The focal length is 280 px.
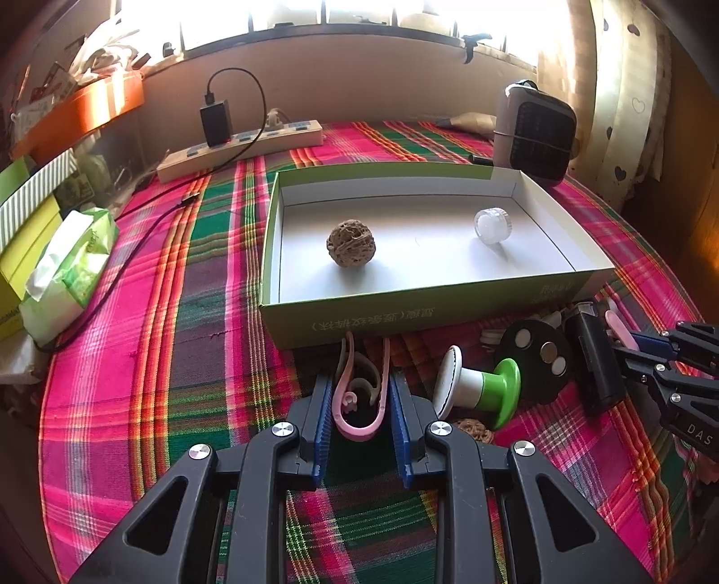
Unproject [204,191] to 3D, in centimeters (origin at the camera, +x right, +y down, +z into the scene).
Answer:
(-17.9, -13.2, 26.6)

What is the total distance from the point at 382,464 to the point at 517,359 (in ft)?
0.271

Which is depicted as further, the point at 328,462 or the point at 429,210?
the point at 429,210

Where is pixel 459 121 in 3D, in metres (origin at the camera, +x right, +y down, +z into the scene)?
(0.198, -0.361, 0.431)

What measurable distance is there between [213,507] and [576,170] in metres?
0.655

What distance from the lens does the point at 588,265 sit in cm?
16.8

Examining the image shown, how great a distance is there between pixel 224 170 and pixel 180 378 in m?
0.295

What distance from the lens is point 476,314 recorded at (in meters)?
0.144

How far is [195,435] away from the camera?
0.108 meters

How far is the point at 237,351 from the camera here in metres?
0.140

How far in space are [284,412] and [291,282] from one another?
0.266 feet

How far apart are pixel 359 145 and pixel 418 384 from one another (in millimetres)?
350

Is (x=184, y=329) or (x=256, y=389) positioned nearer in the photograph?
(x=256, y=389)

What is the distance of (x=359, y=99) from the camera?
44.0cm

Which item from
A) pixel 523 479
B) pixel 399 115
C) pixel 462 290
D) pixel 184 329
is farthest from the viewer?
pixel 399 115

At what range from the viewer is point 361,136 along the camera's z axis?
38.0 centimetres

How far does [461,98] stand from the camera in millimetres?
459

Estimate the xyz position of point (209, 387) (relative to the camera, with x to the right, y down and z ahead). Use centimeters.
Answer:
(-7.8, 4.2, 12.5)

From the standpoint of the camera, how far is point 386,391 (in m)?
0.112

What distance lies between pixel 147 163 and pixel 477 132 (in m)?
0.662

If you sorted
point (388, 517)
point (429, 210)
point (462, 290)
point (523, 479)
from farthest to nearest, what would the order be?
1. point (429, 210)
2. point (462, 290)
3. point (388, 517)
4. point (523, 479)

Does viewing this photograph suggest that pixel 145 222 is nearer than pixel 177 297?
No

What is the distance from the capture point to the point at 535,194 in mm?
211
